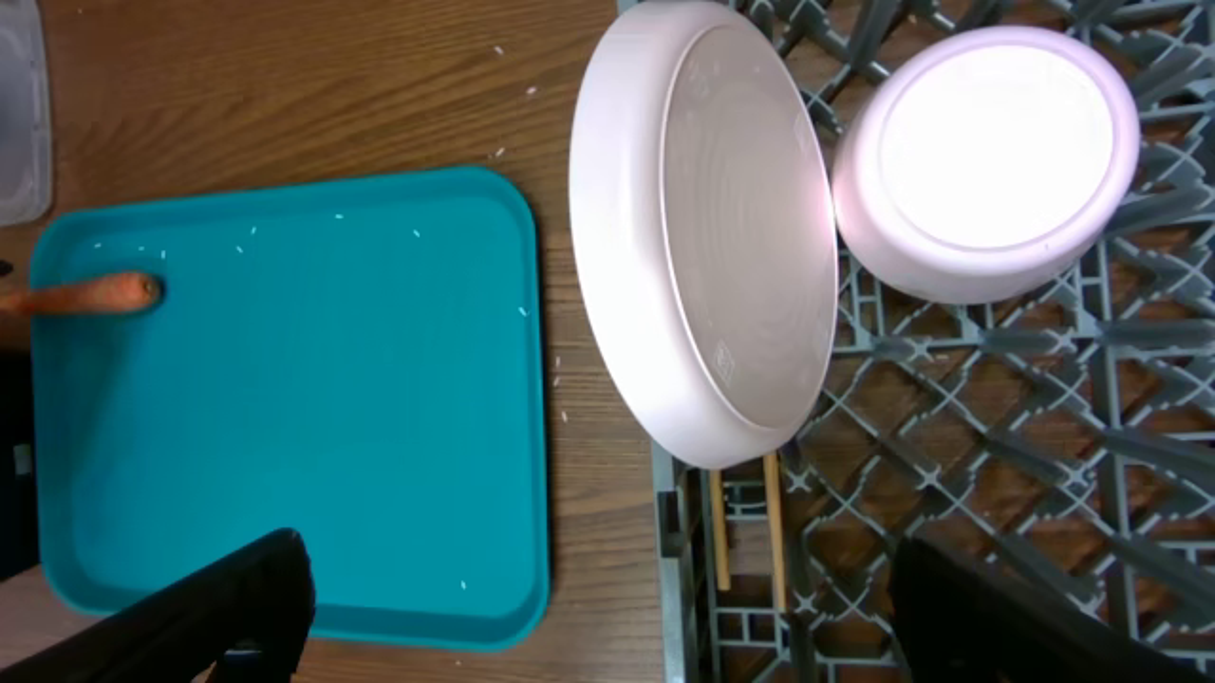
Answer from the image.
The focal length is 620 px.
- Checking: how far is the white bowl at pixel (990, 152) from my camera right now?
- It's roughly 237 mm from the lens.
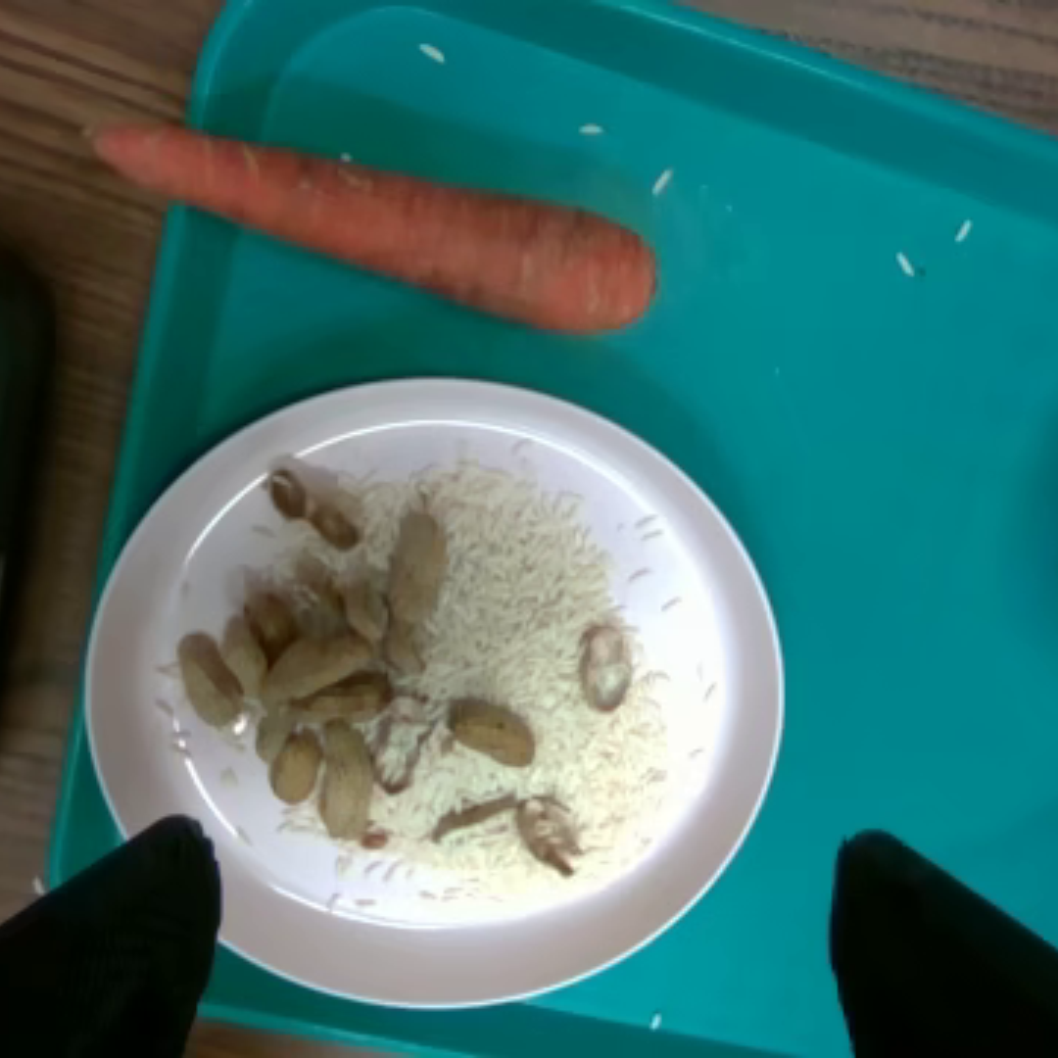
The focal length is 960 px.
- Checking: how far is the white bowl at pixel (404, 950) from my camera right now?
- It's roughly 288 mm from the lens.
